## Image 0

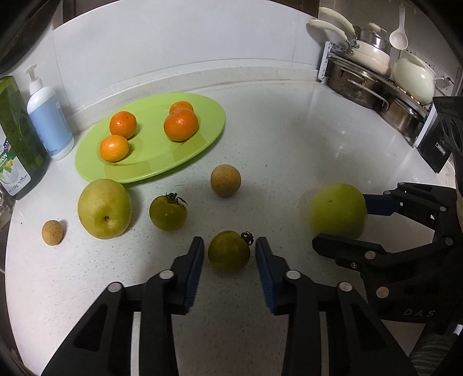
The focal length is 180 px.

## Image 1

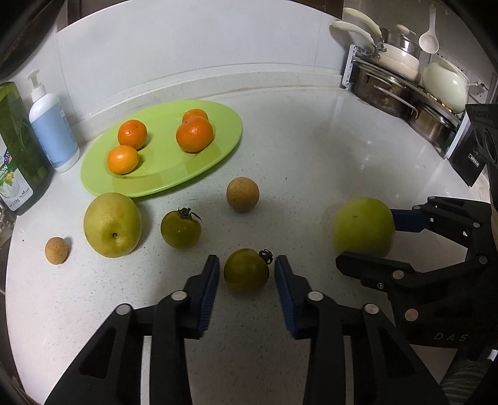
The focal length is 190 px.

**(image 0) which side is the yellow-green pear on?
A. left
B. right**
A

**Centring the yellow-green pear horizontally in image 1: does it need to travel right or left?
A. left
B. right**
B

